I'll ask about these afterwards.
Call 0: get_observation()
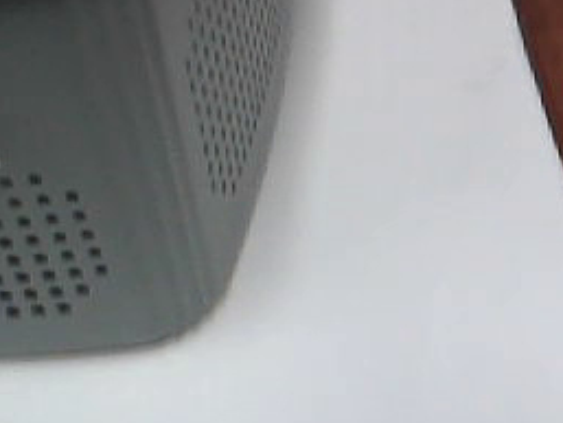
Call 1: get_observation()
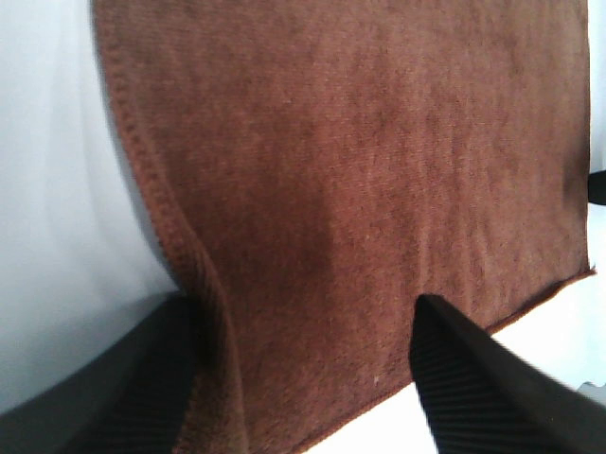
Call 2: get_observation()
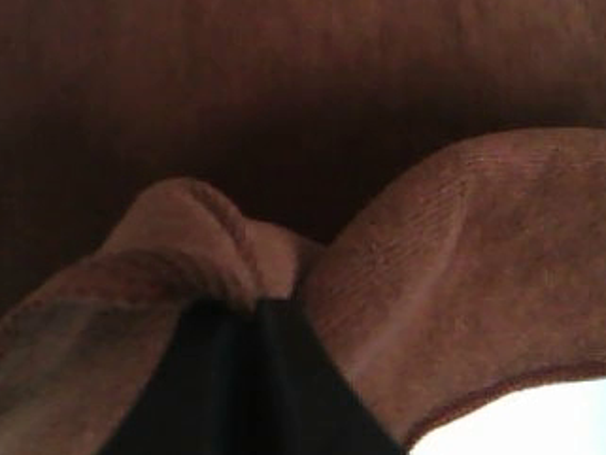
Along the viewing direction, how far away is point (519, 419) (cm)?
Depth: 33.1 cm.
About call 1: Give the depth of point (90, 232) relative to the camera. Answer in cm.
About 10.8 cm from the camera.
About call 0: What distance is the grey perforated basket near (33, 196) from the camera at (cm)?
I'd estimate 39.8 cm.
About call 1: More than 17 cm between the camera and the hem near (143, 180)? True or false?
False
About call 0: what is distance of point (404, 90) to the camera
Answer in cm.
Its depth is about 57.4 cm.
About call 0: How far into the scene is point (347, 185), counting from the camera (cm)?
Around 52.9 cm.
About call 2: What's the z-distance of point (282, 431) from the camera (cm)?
The camera is 8.9 cm from point (282, 431).
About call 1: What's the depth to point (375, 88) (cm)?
Approximately 17.3 cm.
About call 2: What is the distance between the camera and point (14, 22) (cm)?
I'd estimate 21.4 cm.
